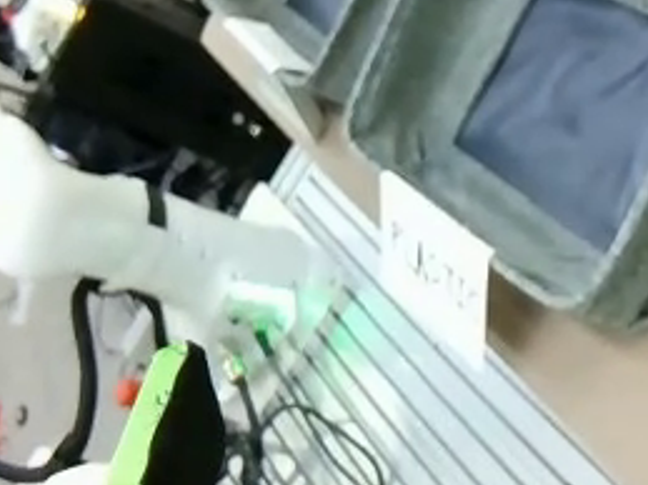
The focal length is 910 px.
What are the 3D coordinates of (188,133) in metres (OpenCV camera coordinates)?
(-0.321, -0.252, 2.137)

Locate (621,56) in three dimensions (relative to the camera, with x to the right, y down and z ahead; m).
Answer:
(0.210, -0.130, 0.613)

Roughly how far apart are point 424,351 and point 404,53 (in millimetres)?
316

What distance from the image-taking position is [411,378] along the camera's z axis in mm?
883

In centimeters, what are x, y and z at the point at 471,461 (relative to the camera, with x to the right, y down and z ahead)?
(12.8, 19.8, 79.9)

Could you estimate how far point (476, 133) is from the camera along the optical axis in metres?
0.705

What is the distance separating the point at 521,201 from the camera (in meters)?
0.652

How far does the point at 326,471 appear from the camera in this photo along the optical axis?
933mm

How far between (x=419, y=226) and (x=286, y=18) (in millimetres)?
426

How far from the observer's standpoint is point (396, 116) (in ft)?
2.335

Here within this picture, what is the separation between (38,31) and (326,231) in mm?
1216

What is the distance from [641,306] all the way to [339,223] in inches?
21.26

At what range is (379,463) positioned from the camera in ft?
2.908

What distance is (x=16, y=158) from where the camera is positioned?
85.6cm

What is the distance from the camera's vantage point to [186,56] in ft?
6.757

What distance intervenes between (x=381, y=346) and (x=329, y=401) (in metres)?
0.090

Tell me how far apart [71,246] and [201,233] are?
0.154 metres

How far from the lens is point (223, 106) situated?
2.144m
